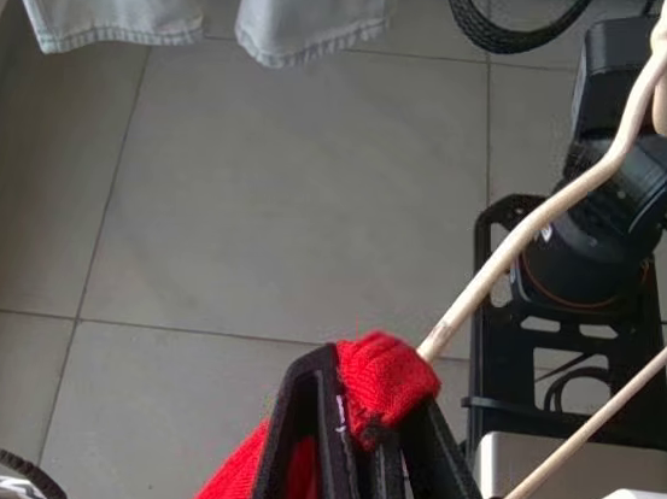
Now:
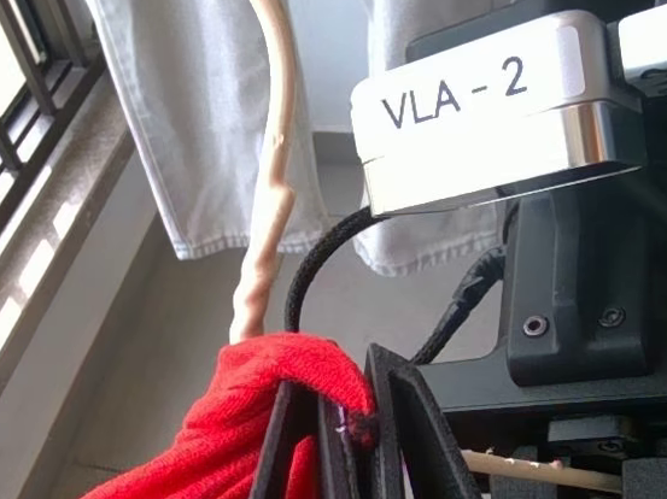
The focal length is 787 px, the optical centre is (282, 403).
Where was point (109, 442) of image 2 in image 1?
out of view
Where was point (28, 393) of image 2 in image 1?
out of view
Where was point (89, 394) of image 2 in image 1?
out of view
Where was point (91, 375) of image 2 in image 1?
out of view
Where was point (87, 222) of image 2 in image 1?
out of view
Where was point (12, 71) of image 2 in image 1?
out of view
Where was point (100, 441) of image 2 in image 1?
out of view
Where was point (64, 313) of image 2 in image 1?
out of view
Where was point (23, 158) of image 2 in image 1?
out of view
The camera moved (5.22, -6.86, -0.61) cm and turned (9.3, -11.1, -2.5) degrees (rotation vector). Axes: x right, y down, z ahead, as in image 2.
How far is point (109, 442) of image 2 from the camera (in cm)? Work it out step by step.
Match in image 1: out of view, so can't triangulate
Depth by eye: about 128.5 cm
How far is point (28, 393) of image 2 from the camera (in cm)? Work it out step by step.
Match in image 1: out of view, so can't triangulate
Depth by eye: about 115.5 cm
